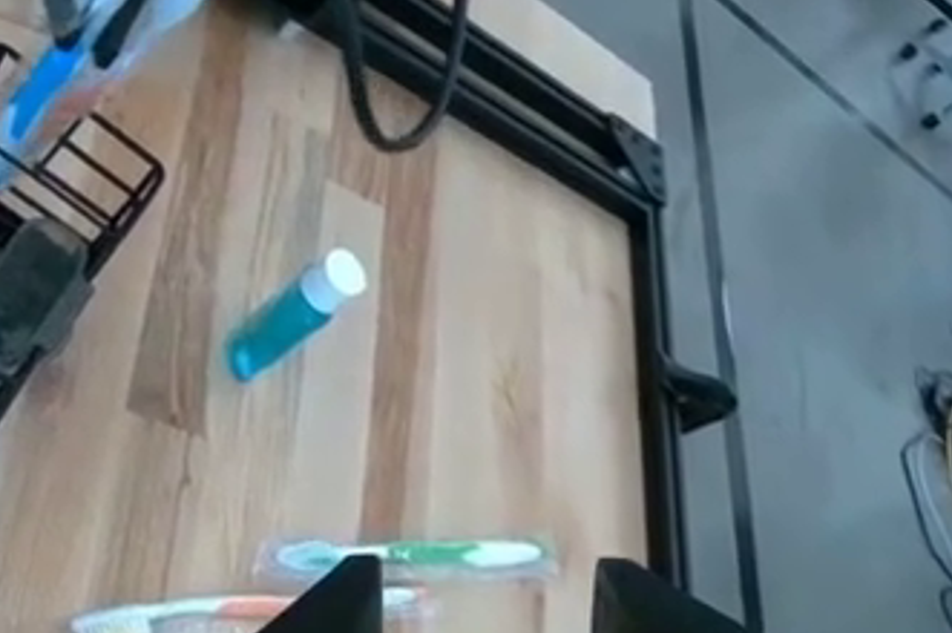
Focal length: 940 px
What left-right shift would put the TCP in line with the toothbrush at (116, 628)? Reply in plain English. Just about 126 mm to the left.
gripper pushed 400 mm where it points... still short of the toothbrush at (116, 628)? no
